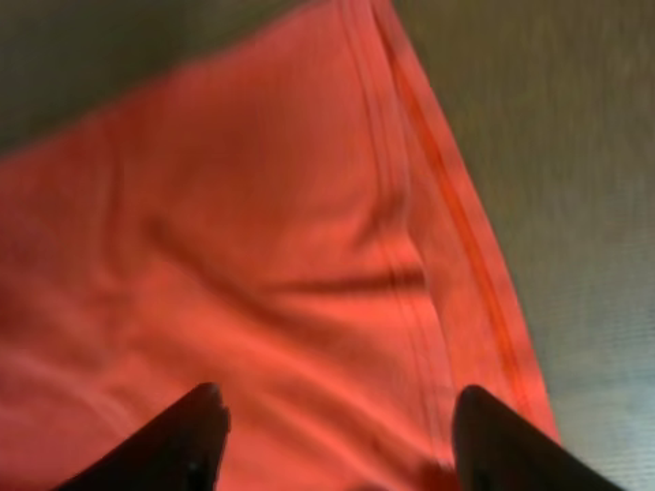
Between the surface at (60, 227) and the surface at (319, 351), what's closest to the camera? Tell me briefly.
I'd say the surface at (319, 351).
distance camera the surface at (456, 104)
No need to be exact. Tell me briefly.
That's 20cm.
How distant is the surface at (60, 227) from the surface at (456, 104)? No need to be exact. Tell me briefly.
They're about 23cm apart.
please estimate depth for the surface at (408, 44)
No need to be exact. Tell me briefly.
I'd estimate 20cm.
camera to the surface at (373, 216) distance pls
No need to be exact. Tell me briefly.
It's 21cm away.
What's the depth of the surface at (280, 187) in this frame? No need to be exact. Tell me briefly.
Approximately 22cm.
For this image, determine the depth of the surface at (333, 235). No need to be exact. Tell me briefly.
Its depth is about 22cm.
